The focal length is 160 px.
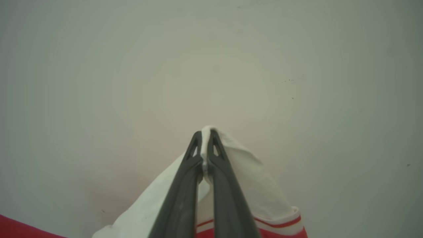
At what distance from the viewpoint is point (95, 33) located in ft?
1.025

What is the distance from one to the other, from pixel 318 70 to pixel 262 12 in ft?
0.462

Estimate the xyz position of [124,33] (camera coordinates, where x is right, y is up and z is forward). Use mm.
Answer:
(-167, 163, 307)

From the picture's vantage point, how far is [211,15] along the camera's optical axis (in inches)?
11.16

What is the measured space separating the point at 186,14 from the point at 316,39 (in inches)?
9.24

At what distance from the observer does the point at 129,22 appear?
0.991 feet

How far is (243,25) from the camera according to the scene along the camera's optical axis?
10.96 inches

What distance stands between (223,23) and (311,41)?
15.6cm

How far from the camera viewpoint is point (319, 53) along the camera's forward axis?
0.274 m

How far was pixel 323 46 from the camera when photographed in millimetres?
273

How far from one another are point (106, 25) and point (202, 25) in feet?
0.621

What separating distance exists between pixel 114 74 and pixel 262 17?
302 mm

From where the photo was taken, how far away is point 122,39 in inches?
12.17

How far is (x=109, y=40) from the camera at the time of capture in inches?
12.31

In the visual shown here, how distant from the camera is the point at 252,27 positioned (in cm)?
27.8

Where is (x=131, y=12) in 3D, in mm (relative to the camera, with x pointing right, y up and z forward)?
(-149, 201, 299)

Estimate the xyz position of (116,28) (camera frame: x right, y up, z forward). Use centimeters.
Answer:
(-18.3, 17.5, 30.6)
